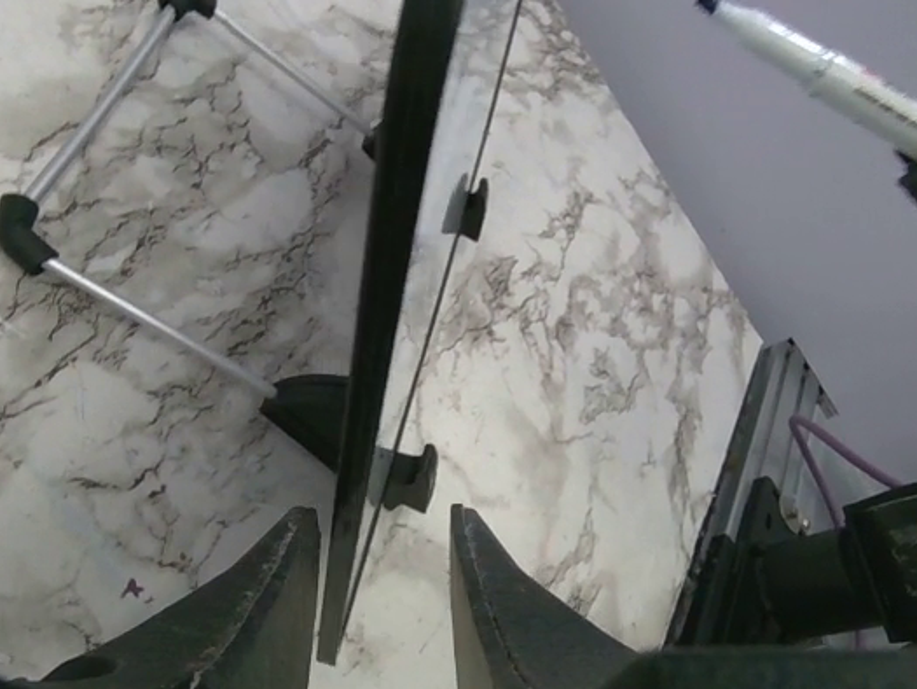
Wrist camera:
Q1. How much does the wrist need to advance for the fingertips to be even with the marker?
A. 5 cm
B. 9 cm
C. 14 cm
D. 3 cm
A1. B

Q2. Where does the marker sit, left or right, with respect to the gripper?
A. right
B. left
A2. A

